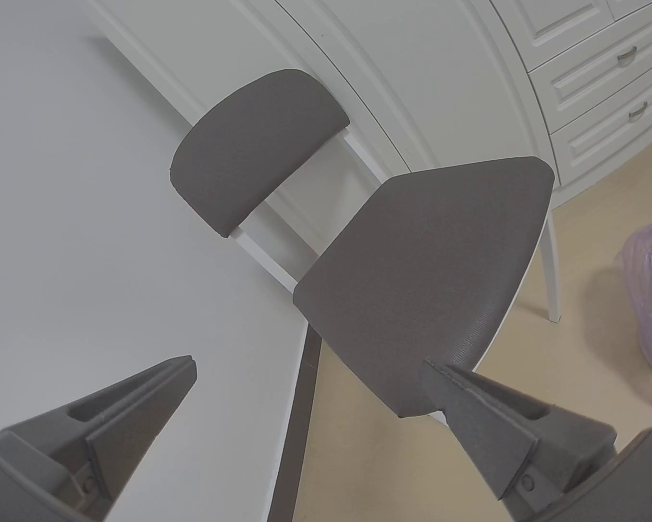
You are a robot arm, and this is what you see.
Quick one: how much further out is the point at (x=342, y=407) than the point at (x=137, y=297) in cm? Format: JSON
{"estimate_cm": 22}
distance camera the point at (x=126, y=283)
I need it in cm. Format: JSON
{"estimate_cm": 50}
I need to know which of the point at (x=439, y=149) and the point at (x=145, y=151) is farther from the camera. Format: JSON
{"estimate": "point at (x=145, y=151)"}
How much is the distance from the point at (x=439, y=149) to the point at (x=145, y=151) in cm? Format: JSON
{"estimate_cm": 92}
Work out how far the point at (x=130, y=118) is from the camera's viewpoint. I need it in cm. Format: JSON
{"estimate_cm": 65}
I need the actual distance from the point at (x=127, y=280) to the point at (x=342, y=407), not the on-screen one. I need it in cm. Format: JSON
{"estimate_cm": 71}
